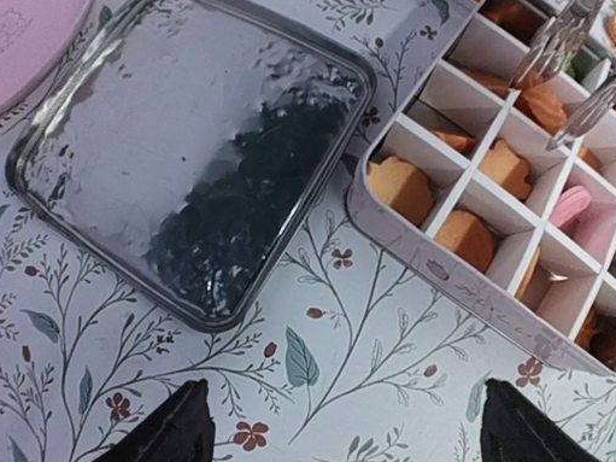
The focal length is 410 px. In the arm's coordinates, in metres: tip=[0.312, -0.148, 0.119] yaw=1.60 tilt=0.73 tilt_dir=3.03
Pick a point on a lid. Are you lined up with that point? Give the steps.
Lid: at (182, 153)
Going straight down, the gripper lands at: (320, 355)
Gap right in the picture ≈ -0.081 m
Gap up in the picture ≈ 0.109 m
Picture right, in the arm's axes = (cos(yaw), sin(yaw)) = (cos(1.60), sin(1.60)) = (-0.029, 1.000)
Picture up, in the arm's axes = (-sin(yaw), cos(yaw)) = (-1.000, -0.029)
Move = gap right × picture right + gap up × picture up = -0.081 × (-0.029, 1.000) + 0.109 × (-1.000, -0.029) = (-0.107, -0.084) m
New position = tip + move = (0.312, -0.148) + (-0.107, -0.084) = (0.205, -0.232) m
Distance to move = √((-0.107)² + (-0.084)²) = 0.136 m
Lined up (within 0.02 m)? 0.136 ≥ 0.02, so no
